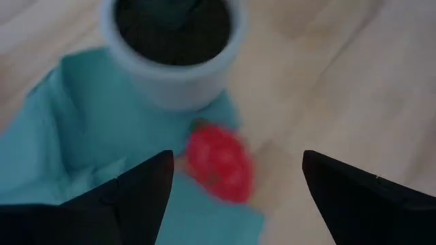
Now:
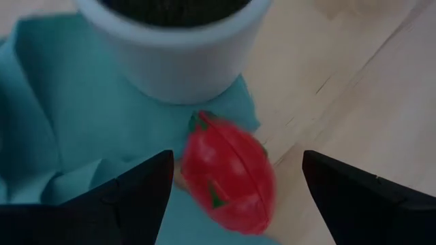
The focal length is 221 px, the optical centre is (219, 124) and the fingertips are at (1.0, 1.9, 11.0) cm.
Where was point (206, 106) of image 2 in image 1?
[200, 114]
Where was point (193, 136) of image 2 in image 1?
[192, 138]
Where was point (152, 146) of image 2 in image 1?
[160, 145]
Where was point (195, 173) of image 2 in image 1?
[195, 164]
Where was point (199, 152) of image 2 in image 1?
[197, 149]
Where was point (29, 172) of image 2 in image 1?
[72, 169]
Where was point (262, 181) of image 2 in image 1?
[245, 169]
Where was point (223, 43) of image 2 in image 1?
[209, 75]
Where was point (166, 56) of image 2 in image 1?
[171, 84]
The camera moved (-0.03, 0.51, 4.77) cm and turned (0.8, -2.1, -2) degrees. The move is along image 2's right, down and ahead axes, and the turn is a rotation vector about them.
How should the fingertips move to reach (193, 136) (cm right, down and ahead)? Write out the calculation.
In image 1: (192, 138)
Lens distortion: small
Corrected for the turn = (192, 138) rotated by (-0.8, 2.1, 2) degrees = (200, 140)
Disparity in x = 200 - 193 = 7 px, too small to triangulate
Depth ~ 11.5 cm
Right of the camera = (x - centre x) * depth / focal length = (193 - 219) * 11.5 / 221 = -1.4 cm
Down from the camera = (y - centre y) * depth / focal length = (136 - 124) * 11.5 / 221 = 0.6 cm
Offset = (right, down, depth) - fingertips = (-1.4, 0.6, 11.5) - (1.0, 1.9, 11.0) = (-2.4, -1.3, 0.5) cm
If I closed now, would that point be between the fingertips? maybe
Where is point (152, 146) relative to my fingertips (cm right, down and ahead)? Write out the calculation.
In image 1: (160, 145)
Lens distortion: small
Corrected for the turn = (160, 145) rotated by (-0.8, 2.1, 2) degrees = (168, 146)
Disparity in x = 168 - 152 = 16 px
Pixels from centre = 168 - 219 = -51 px
Depth = (focal length * move right - pixels from centre * move ahead) / disparity = (221 * (-0.03) - (-51) * 4.77) / 16 = (-6.63 - (-243.27)) / 16 = 236.64 / 16 = 14.8 cm
Right of the camera = (x - centre x) * depth / focal length = (152 - 219) * 14.8 / 221 = -4.5 cm
Down from the camera = (y - centre y) * depth / focal length = (146 - 124) * 14.8 / 221 = 1.5 cm
Offset = (right, down, depth) - fingertips = (-4.5, 1.5, 14.8) - (1.0, 1.9, 11.0) = (-5.5, -0.4, 3.8) cm
If I closed now, would that point be between the fingertips? no
